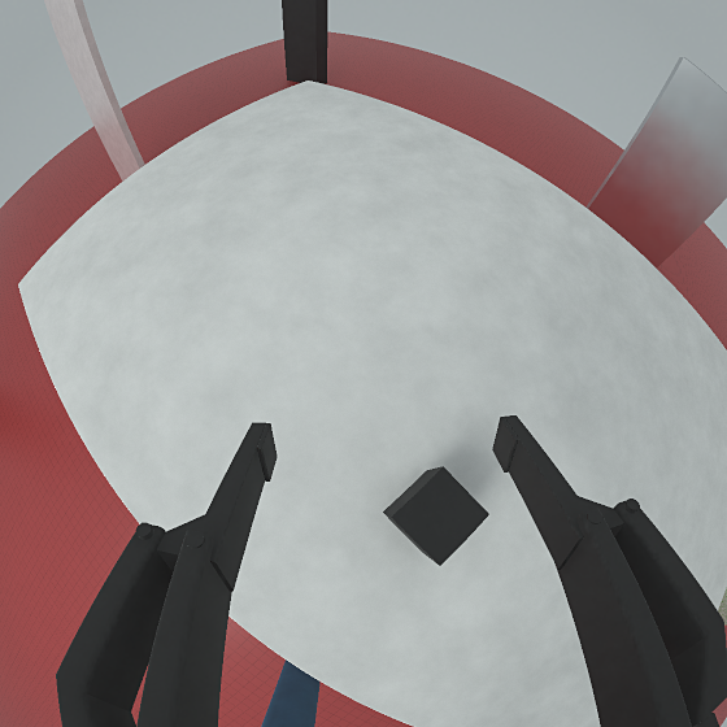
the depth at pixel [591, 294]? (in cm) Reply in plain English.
From where the picture was taken, pixel [591, 294] is about 35.4 cm away.
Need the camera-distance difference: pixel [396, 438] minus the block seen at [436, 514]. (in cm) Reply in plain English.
The difference in camera distance, pixel [396, 438] minus the block seen at [436, 514], is 7.0 cm.
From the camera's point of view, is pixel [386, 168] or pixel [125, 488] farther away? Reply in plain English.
Of pixel [125, 488] and pixel [386, 168], the more remote from the camera is pixel [386, 168].
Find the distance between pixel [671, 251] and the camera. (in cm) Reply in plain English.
Pixel [671, 251] appears at a camera distance of 85.6 cm.
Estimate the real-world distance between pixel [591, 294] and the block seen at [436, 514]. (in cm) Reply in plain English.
The distance from pixel [591, 294] to the block seen at [436, 514] is 35.0 cm.
